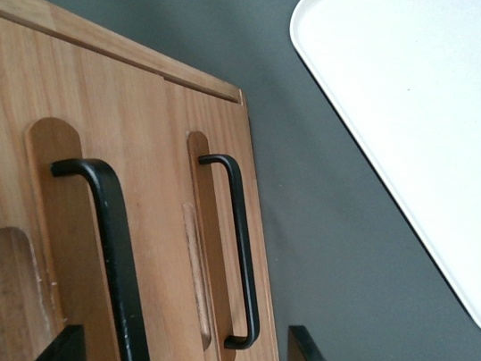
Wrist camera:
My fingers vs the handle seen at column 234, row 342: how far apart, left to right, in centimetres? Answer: 3.6 cm right
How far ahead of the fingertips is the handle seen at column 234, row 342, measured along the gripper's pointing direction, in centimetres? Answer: about 13.8 cm
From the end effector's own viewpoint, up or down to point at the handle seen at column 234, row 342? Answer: down
